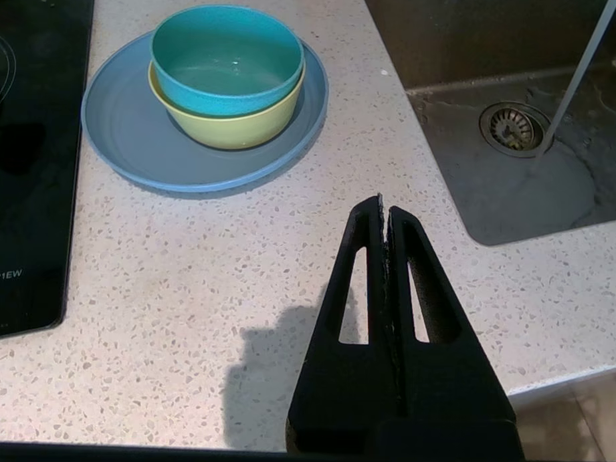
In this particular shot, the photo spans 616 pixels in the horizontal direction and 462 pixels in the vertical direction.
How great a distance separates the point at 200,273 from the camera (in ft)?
1.018

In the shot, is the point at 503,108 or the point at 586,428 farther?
the point at 586,428

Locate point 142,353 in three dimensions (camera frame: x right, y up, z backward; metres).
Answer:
(-0.104, -0.078, -0.284)

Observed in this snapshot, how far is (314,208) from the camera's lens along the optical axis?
0.334 metres

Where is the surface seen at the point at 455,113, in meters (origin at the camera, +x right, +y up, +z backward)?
(0.243, 0.192, -0.702)

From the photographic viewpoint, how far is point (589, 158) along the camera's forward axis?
0.645 m

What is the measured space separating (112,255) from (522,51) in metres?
0.690

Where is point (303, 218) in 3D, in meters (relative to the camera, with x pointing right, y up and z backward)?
(-0.002, 0.009, -0.330)

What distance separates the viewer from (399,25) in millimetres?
615

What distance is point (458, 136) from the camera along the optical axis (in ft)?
2.224

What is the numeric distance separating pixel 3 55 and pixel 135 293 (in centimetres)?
28.9

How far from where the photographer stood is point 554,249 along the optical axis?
0.308 m

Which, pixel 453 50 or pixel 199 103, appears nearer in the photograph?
pixel 199 103

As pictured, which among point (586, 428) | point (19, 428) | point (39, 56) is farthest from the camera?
point (586, 428)

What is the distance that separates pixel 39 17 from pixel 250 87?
0.245 metres

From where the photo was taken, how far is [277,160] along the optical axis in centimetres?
33.1

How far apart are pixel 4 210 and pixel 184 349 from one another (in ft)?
0.590

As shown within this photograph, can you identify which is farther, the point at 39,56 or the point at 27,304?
the point at 39,56

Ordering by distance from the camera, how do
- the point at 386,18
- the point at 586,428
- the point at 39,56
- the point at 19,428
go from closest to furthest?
the point at 19,428, the point at 39,56, the point at 386,18, the point at 586,428

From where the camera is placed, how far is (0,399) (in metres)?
0.273

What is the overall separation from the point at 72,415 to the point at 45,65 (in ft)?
1.041

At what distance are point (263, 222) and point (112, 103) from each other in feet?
0.547

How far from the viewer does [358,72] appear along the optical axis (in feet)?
1.359
